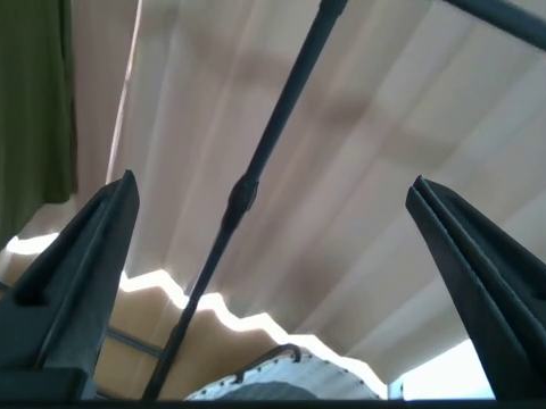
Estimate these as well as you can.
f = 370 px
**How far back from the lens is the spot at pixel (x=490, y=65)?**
Roughly 23.2 inches from the viewpoint.

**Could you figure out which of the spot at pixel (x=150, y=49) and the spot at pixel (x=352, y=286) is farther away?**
It would be the spot at pixel (x=352, y=286).

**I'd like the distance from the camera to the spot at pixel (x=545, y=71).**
I'd say 23.3 inches.

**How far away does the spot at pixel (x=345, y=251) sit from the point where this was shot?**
That's 37.1 inches.

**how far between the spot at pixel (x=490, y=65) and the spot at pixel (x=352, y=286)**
Around 24.6 inches.

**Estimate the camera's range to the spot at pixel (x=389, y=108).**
25.8 inches or so.

